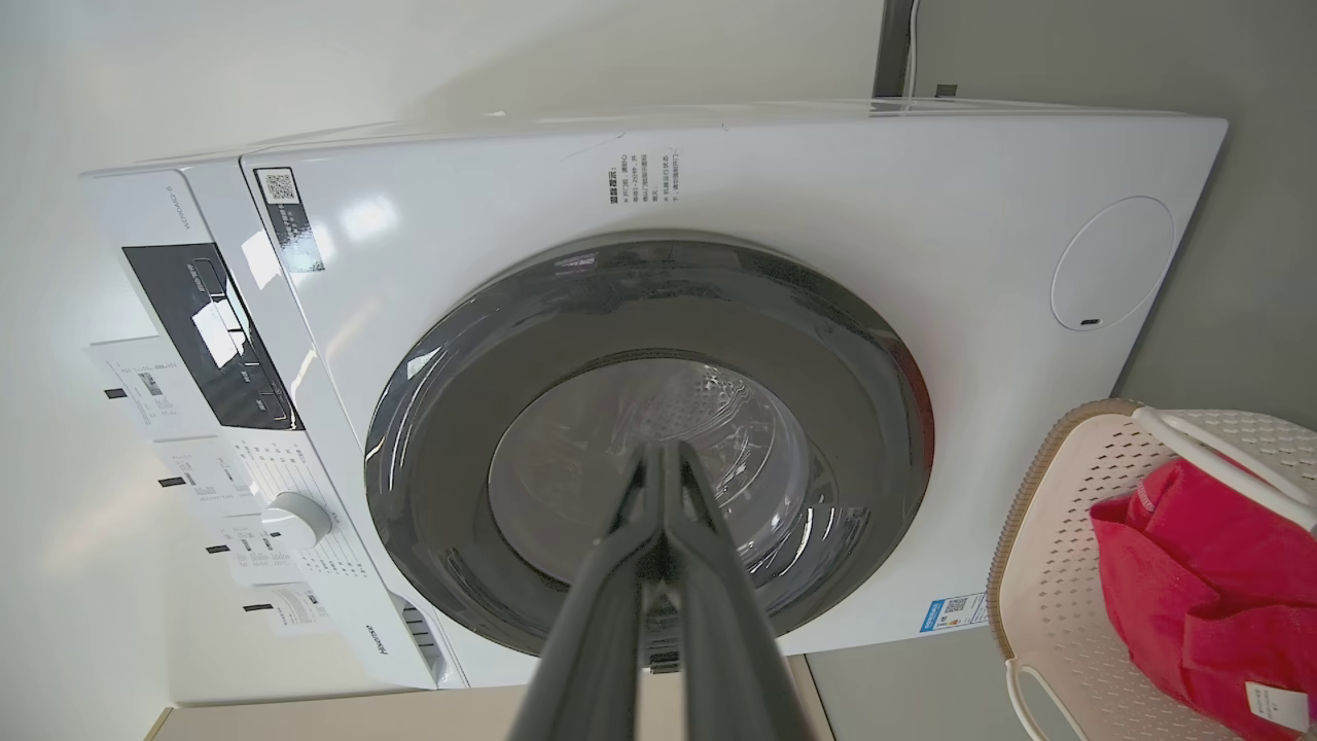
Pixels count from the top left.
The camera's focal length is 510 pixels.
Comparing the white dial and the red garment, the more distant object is the white dial.
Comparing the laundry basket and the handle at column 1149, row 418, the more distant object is the laundry basket.
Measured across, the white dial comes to 0.054 meters.
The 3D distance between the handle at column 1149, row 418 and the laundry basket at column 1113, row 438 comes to 0.094 meters.
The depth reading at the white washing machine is 0.356 meters.
